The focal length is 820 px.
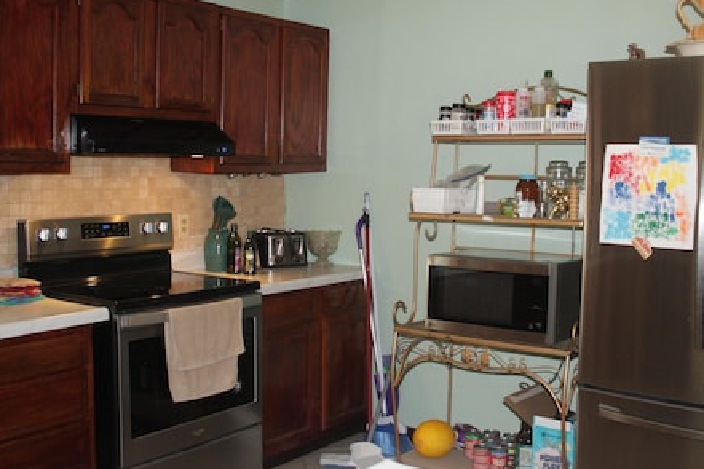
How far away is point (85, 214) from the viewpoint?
3.72m

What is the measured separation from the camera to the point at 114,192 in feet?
12.6

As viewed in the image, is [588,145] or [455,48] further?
[455,48]

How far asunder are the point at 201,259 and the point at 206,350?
949mm

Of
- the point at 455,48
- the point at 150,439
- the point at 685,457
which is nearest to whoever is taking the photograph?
the point at 685,457

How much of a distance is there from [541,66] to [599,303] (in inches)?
54.2

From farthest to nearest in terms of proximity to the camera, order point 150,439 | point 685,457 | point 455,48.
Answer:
point 455,48, point 150,439, point 685,457

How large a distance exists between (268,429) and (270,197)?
137 centimetres

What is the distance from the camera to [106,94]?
3378 millimetres

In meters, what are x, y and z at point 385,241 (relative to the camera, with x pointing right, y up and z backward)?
(0.18, -0.04, -4.35)

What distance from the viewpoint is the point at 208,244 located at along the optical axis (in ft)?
13.6

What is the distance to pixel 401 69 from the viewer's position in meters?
4.24

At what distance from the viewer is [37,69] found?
124 inches

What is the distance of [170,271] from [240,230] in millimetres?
608

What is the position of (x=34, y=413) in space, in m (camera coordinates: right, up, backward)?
(-1.10, -0.62, -2.92)

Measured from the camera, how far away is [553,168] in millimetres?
3467

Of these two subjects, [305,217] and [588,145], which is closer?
[588,145]

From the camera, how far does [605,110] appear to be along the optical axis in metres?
2.81

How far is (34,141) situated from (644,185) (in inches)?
88.3

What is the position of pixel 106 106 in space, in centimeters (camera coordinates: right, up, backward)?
(-100, 52, -339)

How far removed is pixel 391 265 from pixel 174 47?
1563 millimetres

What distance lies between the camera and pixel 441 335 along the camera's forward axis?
351cm

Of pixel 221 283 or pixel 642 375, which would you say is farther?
pixel 221 283
